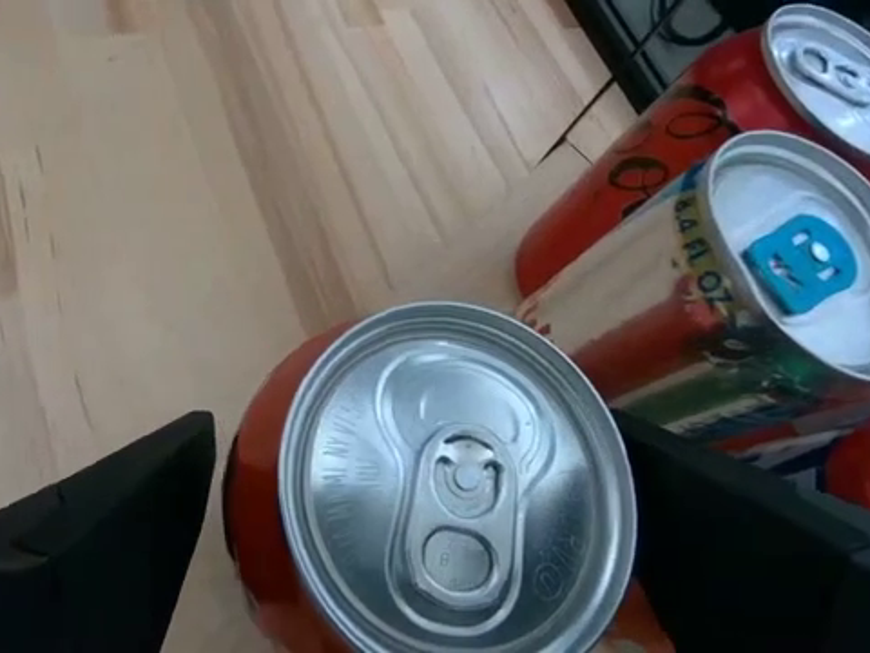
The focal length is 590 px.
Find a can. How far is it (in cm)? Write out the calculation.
Location: (432, 492)
Edges: (232, 478), (629, 476)
Size in pixels = √((629 - 232)² + (478 - 476)²) = 397 px
Actual size ≈ 5.9 cm
Distance from the camera = focal length × actual size / size in pixels = 590 × 5.9 / 397 = 8.8 cm
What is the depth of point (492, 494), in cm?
8.3
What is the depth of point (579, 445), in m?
0.088
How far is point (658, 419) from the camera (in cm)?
12.2
